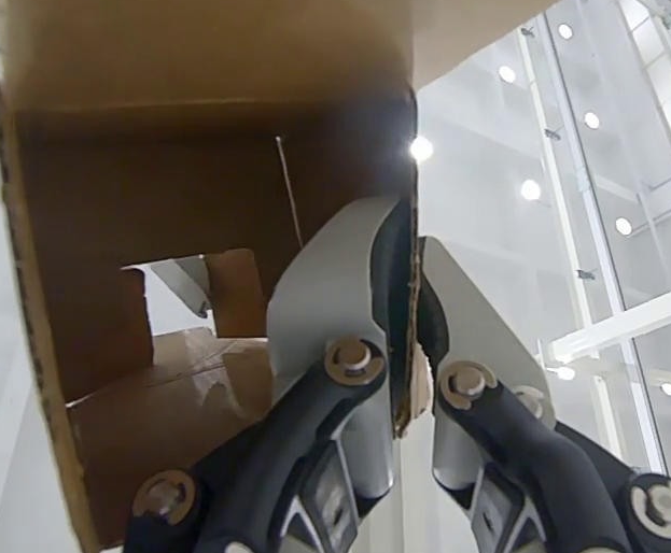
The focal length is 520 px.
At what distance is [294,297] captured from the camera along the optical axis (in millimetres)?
107

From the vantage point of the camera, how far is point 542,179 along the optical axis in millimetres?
5211

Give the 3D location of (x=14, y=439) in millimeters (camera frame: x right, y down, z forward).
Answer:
(-2787, 1416, 4858)

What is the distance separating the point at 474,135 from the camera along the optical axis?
17.457ft

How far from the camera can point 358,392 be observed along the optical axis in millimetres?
95

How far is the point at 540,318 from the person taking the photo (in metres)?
4.58

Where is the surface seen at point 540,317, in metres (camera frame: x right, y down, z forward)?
(1.881, 0.390, 4.578)

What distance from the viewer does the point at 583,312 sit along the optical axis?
435.0 centimetres

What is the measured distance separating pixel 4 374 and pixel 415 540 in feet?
12.89

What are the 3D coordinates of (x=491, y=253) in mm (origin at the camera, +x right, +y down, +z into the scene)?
(1494, -217, 4802)

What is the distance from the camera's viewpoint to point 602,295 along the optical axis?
4.48 metres

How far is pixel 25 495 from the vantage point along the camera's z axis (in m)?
4.70

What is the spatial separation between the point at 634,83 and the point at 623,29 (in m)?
1.03

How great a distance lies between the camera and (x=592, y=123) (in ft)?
18.31
